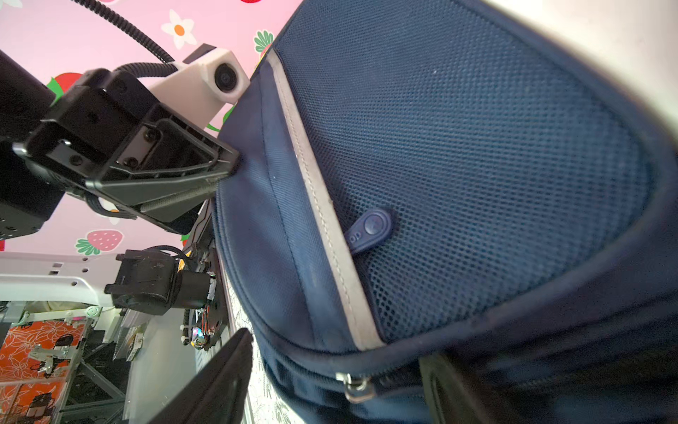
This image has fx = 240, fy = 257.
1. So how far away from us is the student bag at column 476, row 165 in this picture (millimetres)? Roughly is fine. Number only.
76
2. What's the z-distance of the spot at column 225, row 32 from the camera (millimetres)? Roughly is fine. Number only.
558
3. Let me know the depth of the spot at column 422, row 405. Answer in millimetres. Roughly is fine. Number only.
86
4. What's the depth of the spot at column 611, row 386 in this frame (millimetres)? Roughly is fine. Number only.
71
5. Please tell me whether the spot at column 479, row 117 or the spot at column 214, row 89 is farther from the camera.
spot at column 214, row 89
